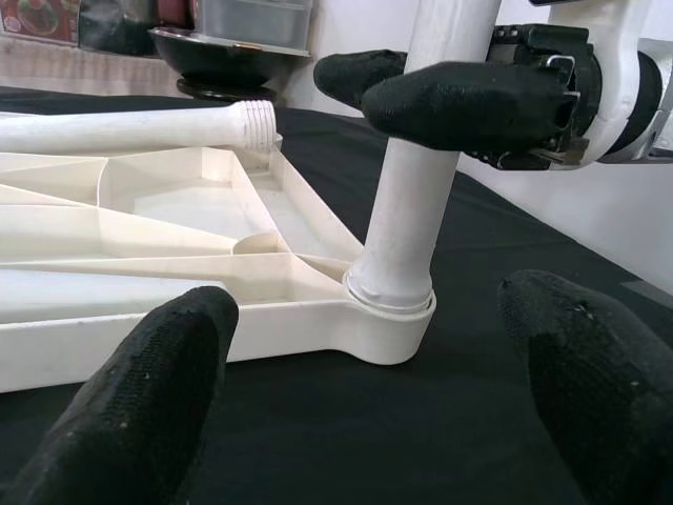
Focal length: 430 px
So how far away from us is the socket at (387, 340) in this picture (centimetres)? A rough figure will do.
That's 22 cm.
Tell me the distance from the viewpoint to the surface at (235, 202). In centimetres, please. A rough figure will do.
It's about 37 cm away.
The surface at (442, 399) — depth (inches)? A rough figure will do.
I'd say 8 in.
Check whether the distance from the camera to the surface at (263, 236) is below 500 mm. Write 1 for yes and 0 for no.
1
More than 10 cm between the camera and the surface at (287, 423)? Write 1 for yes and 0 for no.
1
